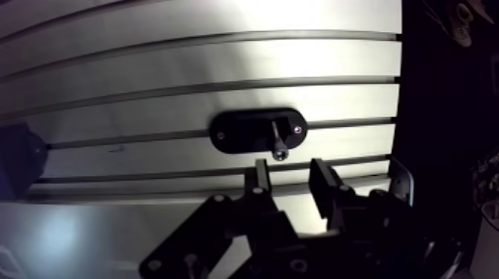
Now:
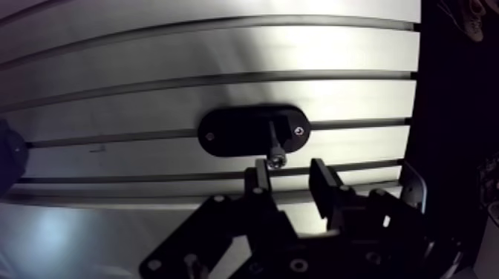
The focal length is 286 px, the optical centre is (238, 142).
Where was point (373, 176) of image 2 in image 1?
[364, 169]
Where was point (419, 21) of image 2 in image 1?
[400, 32]
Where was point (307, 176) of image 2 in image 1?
[306, 173]
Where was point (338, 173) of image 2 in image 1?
[334, 168]
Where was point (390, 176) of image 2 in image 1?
[380, 169]
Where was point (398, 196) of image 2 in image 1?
[387, 188]
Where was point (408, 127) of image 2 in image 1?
[393, 125]
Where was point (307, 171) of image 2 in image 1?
[306, 168]
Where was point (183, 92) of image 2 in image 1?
[196, 97]
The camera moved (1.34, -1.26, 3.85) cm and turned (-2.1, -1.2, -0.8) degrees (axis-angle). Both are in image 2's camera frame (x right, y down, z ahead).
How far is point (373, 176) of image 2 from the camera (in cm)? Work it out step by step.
Same point in image 1: (364, 169)
Lens distortion: too large to triangulate
Estimated depth ≈ 29.3 cm
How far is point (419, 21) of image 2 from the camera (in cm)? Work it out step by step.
Same point in image 1: (400, 32)
Lens distortion: too large to triangulate
Estimated depth ≈ 21.7 cm
